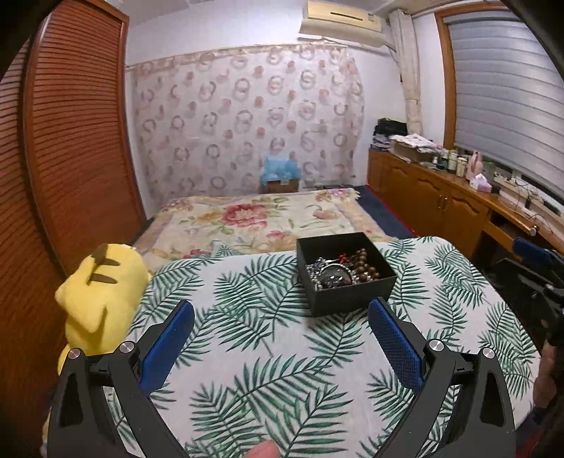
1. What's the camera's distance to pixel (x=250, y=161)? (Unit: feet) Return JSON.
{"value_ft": 6.7}
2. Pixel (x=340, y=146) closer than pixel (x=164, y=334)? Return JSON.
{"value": false}
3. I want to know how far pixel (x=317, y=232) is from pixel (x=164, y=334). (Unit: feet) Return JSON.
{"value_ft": 3.2}
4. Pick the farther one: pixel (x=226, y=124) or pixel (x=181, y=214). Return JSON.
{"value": "pixel (x=226, y=124)"}
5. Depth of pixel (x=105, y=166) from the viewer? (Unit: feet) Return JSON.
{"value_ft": 2.5}
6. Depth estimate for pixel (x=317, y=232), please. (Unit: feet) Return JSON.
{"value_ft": 3.4}
